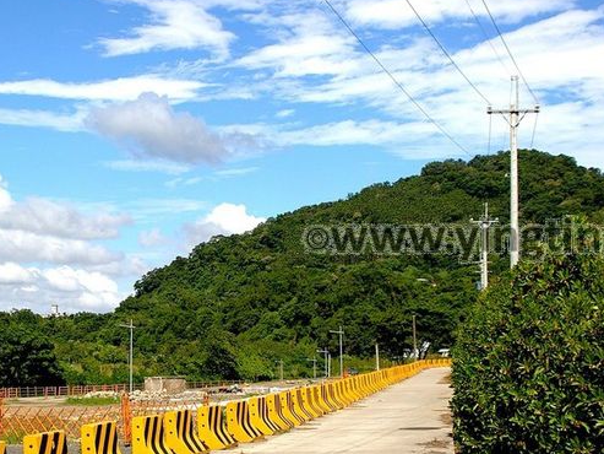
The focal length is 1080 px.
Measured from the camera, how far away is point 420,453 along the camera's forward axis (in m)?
23.5

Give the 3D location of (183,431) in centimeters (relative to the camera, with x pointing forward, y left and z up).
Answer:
(2266, 250, -429)

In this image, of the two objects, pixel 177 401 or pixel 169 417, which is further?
pixel 177 401

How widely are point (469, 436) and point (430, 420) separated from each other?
19.5m

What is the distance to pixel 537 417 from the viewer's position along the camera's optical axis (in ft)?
30.2

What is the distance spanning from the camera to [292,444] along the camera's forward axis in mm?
26317

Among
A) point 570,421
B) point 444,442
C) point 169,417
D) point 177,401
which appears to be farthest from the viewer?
point 177,401

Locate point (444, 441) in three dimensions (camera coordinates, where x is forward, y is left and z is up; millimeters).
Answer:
(26757, -3418, -5191)

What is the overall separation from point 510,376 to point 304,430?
857 inches

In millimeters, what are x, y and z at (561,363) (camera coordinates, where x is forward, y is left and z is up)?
(9053, -2096, -1111)

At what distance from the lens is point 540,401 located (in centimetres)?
917

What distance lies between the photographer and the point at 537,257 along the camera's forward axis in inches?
449

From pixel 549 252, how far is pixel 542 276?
12.2 inches

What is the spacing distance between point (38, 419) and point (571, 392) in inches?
1350

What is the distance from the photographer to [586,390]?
8.74 metres

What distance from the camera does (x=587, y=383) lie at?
8.75 meters

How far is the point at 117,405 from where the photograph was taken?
2413 inches

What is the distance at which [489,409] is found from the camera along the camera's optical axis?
1274cm

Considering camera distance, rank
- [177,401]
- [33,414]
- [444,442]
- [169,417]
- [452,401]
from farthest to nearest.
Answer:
1. [177,401]
2. [33,414]
3. [444,442]
4. [169,417]
5. [452,401]

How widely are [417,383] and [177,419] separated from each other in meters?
48.4

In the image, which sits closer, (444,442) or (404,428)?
(444,442)

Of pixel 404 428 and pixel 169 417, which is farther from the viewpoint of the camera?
pixel 404 428

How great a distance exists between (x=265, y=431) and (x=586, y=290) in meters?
20.5
